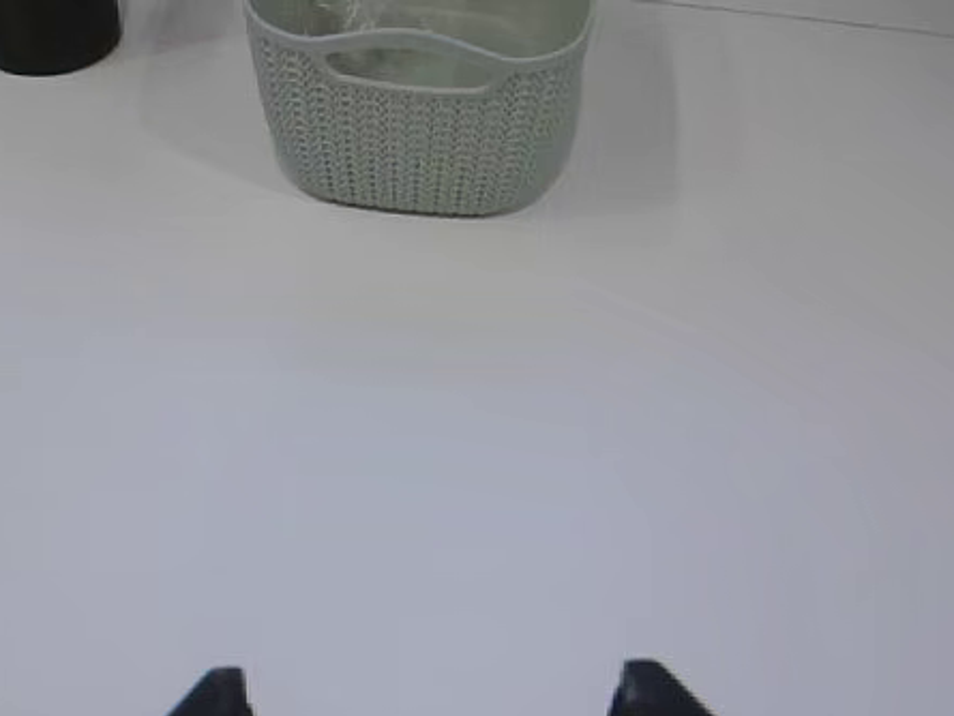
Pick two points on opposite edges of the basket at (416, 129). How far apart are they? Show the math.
Physical size: about 14.2 cm
Opposite edges: (264, 109), (579, 109)
Size in the image = 579 - 264 = 315 px
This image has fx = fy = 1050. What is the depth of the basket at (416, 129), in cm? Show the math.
Distance from the camera = focal length * physical size / size in the image = 1050 * 14.2 / 315 = 47.3 cm
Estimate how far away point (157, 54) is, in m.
0.57
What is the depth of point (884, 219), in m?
0.53
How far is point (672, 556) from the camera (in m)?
0.40
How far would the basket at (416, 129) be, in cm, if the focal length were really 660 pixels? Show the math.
Distance from the camera = focal length * physical size / size in the image = 660 * 14.2 / 315 = 29.8 cm
